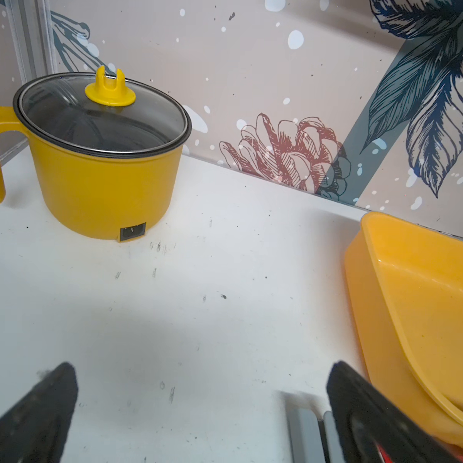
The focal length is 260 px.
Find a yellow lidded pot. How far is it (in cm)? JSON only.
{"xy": [104, 180], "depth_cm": 24.5}
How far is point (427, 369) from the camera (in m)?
0.293
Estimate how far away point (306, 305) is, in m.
0.317
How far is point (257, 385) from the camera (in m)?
0.242
